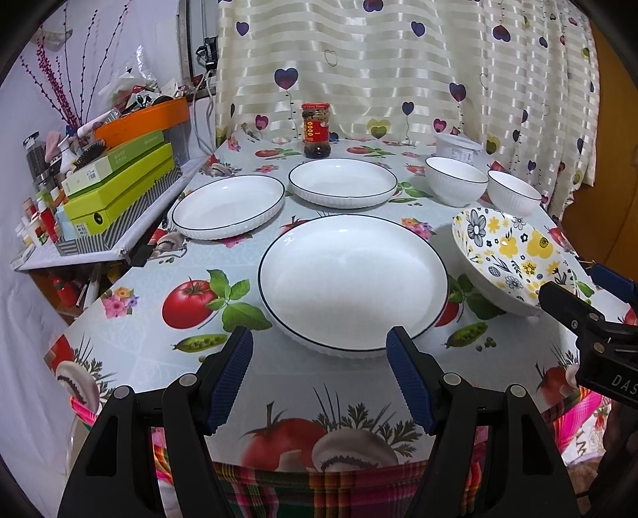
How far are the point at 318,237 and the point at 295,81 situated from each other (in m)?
0.530

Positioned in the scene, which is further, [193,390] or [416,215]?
[416,215]

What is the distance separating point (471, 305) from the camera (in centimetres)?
21.5

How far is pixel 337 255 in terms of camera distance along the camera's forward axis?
10.46 inches

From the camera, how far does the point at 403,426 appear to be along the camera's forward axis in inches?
5.48

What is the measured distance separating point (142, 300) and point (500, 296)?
0.375 m

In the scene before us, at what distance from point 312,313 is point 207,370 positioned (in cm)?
14.1

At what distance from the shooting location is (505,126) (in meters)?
0.533

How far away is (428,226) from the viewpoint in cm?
31.7

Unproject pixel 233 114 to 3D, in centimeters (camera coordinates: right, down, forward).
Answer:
(-24.4, -44.5, 58.4)

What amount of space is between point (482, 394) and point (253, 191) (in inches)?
15.75

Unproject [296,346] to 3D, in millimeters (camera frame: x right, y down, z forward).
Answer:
(-18, 66, 196)

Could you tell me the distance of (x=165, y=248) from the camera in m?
0.307

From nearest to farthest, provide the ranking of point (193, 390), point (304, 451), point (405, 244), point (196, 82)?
1. point (193, 390)
2. point (304, 451)
3. point (405, 244)
4. point (196, 82)

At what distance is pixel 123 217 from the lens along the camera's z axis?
13.58 inches

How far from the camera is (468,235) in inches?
10.28

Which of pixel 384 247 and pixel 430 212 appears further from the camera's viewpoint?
pixel 430 212
